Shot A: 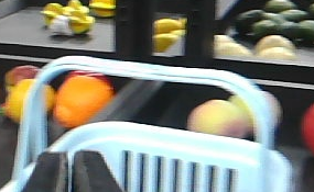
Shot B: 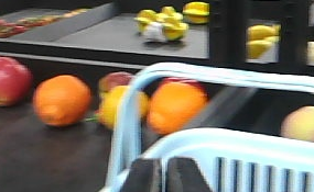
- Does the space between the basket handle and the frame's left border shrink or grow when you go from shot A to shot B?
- Grow.
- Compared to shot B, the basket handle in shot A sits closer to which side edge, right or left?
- Left.
